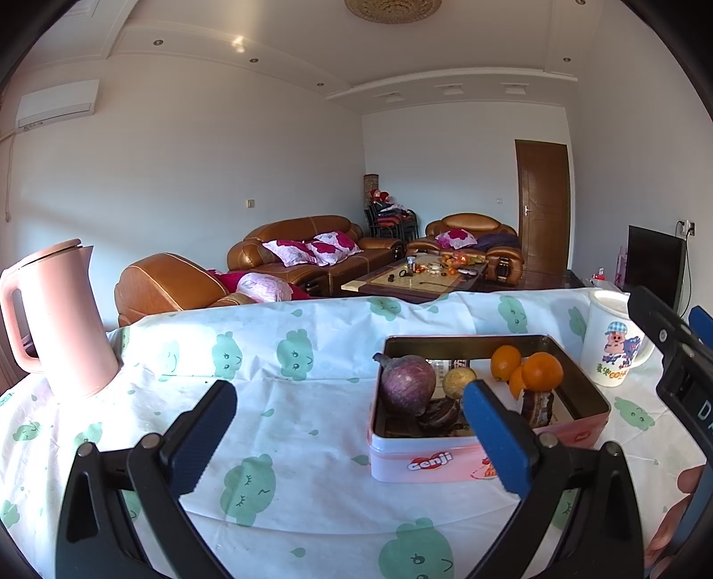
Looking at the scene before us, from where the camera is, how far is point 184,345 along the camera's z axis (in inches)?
12.59

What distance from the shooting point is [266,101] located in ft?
8.199

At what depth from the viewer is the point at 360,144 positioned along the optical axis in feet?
13.731

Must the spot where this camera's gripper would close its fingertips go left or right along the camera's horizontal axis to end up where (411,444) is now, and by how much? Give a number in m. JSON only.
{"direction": "right", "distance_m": 0.040}

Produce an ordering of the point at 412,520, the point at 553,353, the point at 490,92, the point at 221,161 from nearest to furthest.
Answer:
the point at 412,520
the point at 553,353
the point at 221,161
the point at 490,92

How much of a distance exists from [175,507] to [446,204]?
455.9cm

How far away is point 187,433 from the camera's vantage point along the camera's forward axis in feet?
0.215

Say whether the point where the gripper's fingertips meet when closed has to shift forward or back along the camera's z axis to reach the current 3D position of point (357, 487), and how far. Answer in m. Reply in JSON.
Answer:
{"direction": "forward", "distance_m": 0.035}

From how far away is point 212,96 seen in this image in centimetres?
192.6

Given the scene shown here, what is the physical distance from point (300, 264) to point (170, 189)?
4.652 ft

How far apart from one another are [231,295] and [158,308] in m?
0.375

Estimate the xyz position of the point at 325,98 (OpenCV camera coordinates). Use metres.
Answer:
(-0.344, -3.140, 3.280)

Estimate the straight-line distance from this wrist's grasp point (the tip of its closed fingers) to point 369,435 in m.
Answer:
0.062

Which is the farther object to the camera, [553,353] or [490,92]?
[490,92]

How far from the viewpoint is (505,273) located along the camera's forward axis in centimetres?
288.6

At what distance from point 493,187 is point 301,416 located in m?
4.444

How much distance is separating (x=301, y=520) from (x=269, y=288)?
1.291 meters

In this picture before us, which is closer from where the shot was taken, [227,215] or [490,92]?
[227,215]

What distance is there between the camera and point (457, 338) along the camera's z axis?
0.279 meters

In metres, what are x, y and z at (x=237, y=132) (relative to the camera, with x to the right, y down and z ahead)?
(-1.180, -1.829, 2.311)

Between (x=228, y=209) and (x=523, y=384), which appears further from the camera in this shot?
(x=228, y=209)

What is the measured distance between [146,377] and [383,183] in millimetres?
4738

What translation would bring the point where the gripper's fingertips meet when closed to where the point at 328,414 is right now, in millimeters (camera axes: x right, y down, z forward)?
(-18, 70, 114)

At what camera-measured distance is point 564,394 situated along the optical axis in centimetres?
20.6

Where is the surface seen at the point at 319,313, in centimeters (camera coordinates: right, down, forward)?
(-3.5, 1.1, 33.7)

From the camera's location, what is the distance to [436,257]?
2.462m

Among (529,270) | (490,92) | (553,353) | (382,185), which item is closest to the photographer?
(553,353)
